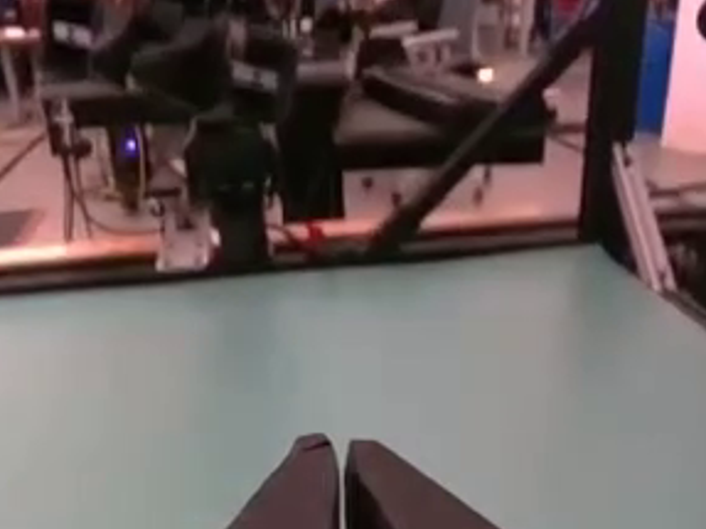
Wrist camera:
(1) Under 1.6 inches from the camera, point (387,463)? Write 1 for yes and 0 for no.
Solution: 0
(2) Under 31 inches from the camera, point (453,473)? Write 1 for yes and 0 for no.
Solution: 1
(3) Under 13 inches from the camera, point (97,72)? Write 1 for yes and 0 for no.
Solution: 0
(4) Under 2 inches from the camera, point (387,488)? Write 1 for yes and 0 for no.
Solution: 0
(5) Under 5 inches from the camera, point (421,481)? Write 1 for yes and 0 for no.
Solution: 1
